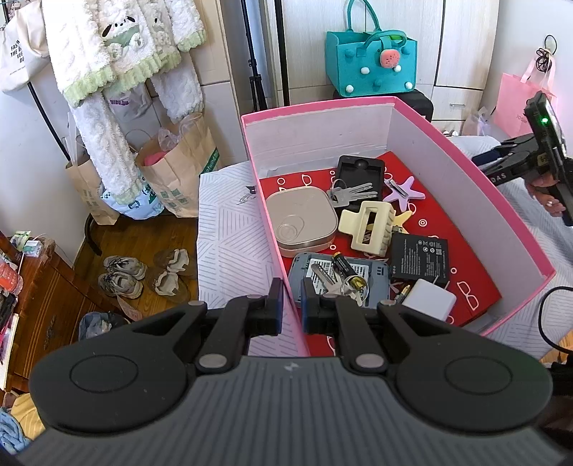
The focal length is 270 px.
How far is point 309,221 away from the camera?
276 mm

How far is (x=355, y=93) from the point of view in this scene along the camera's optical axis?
0.806 metres

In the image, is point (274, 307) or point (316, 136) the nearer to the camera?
point (274, 307)

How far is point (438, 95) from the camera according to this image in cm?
100.7

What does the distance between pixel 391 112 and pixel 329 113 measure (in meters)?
0.091

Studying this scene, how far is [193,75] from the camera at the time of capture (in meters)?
0.889

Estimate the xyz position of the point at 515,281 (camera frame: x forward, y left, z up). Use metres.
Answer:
(0.176, -0.206, -0.055)

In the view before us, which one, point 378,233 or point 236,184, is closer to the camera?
point 378,233

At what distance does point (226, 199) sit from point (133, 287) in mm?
880

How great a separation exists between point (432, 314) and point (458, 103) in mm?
1297

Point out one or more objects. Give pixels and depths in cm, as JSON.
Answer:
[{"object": "open pink box", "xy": [465, 186], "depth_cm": 23.0}, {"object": "beige square case", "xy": [303, 218], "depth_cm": 27.8}, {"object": "white charger", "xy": [428, 299], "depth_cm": 20.2}, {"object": "black battery", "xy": [419, 256], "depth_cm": 23.8}, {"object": "patterned bed cover", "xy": [229, 236], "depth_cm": 30.8}]

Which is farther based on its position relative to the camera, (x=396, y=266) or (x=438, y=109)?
(x=438, y=109)

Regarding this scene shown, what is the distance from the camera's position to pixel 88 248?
1.066 metres

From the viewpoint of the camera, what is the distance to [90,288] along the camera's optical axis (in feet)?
2.303

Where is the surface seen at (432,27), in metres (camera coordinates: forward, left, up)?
(0.754, -0.576, 0.780)

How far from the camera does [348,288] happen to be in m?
0.234

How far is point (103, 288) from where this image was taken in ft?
3.090

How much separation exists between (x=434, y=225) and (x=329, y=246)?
0.401ft
